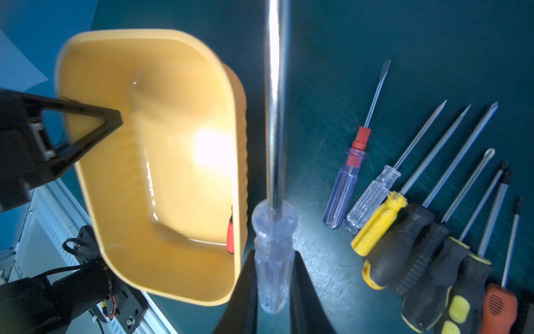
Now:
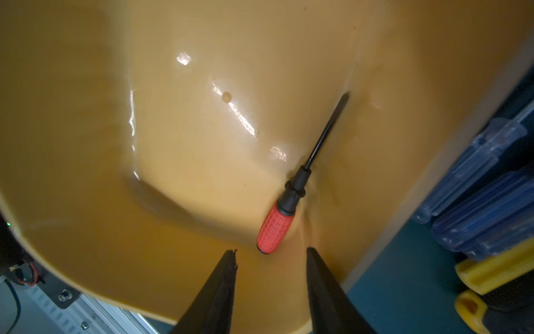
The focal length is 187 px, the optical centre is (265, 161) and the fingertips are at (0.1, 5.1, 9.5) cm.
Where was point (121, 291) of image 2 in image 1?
[156, 284]
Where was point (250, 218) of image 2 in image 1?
[219, 234]
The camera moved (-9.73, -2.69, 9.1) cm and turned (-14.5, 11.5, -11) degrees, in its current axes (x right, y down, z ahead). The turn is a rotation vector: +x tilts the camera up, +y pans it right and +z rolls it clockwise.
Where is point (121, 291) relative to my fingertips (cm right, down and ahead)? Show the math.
Match in image 1: (156, 284)
Lens distortion: small
Corrected for the turn = (156, 284) rotated by (14.5, -11.5, 11) degrees = (97, 212)
Shift in y = 212 - 291 = -79 px
Pixels from centre = 212 - 161 = 51 px
Depth = (focal length × move down - pixels from centre × move ahead) / shift = (187 × (-2.69) - 51 × 9.1) / (-79) = (-503.03 - 464.1) / (-79) = -967.13 / (-79) = 12.2 cm
Right of the camera ≈ -9.5 cm
Down from the camera ≈ 7.9 cm
From the fingertips = (right, down, depth) - fingertips = (-9.5, 7.9, 12.2) - (0.1, 5.1, 9.5) = (-9.6, 2.8, 2.7) cm
Would closing now pinch that exact spot? no
